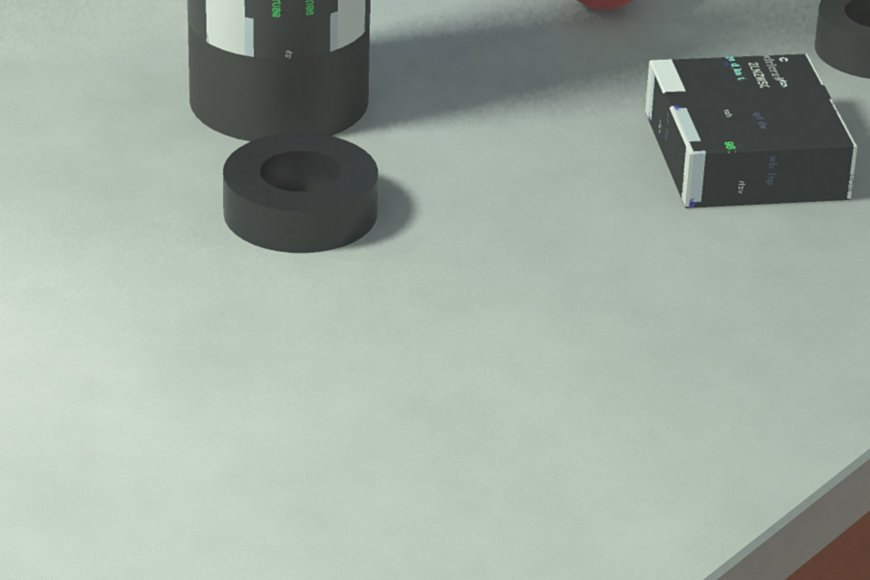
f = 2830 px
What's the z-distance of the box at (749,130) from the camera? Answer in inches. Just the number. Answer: 44.7
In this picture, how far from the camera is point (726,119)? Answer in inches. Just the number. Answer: 45.0
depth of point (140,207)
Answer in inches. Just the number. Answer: 44.2
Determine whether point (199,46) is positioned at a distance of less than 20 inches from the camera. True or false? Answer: False
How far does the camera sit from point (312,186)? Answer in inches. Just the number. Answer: 44.7
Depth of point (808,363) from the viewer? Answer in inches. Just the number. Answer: 41.1
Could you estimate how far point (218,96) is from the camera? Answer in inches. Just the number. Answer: 45.9
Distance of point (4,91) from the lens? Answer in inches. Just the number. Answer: 47.2
